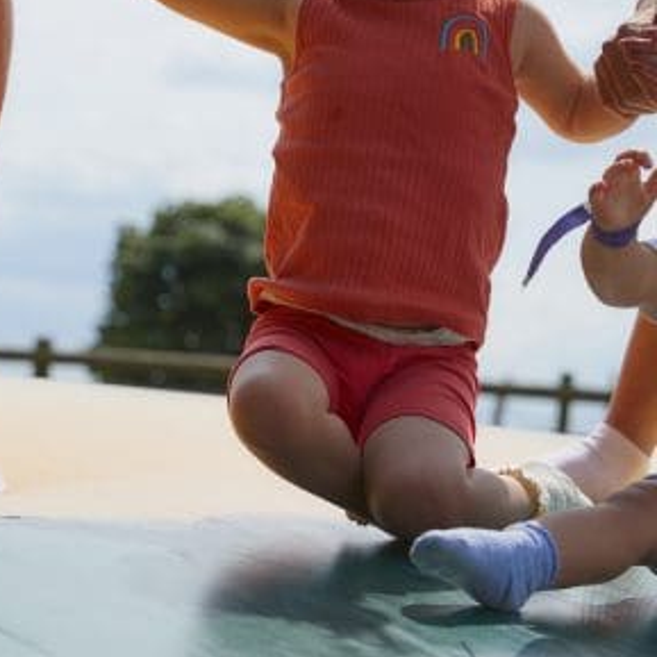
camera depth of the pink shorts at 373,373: 215.7 centimeters
